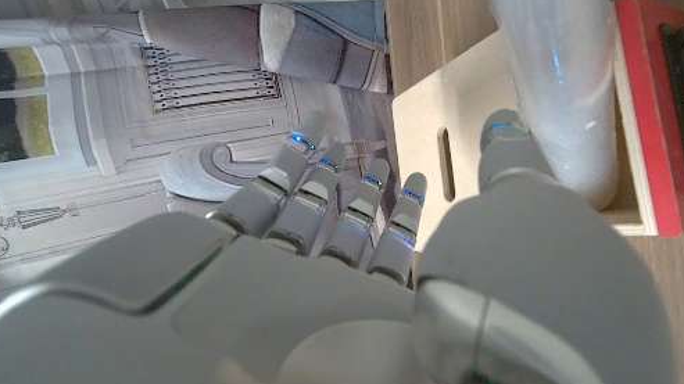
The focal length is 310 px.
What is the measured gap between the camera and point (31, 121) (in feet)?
1.538

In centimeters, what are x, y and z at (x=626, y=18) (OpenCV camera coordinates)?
(13.6, -7.7, 12.9)

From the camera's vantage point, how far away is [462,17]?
367 millimetres

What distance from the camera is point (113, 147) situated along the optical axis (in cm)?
48.7

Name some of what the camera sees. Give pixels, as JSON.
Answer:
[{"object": "plastic wrap", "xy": [547, 53]}]

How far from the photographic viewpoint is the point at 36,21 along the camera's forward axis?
42.7cm

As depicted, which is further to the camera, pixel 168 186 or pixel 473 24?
pixel 168 186

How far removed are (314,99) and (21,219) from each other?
0.431 m

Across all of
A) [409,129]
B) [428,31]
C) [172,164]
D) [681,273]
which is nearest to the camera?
[681,273]

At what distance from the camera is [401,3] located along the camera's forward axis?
0.511 meters

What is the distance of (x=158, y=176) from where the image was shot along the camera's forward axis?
0.506 meters

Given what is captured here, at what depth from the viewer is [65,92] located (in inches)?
18.95

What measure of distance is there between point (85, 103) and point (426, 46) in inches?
19.33

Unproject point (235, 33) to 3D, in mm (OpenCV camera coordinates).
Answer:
(-157, -222, 491)

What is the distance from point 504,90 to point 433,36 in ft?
0.920

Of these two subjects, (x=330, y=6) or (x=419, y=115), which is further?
(x=330, y=6)

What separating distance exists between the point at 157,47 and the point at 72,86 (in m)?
0.118

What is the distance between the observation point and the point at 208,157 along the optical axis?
20.21 inches
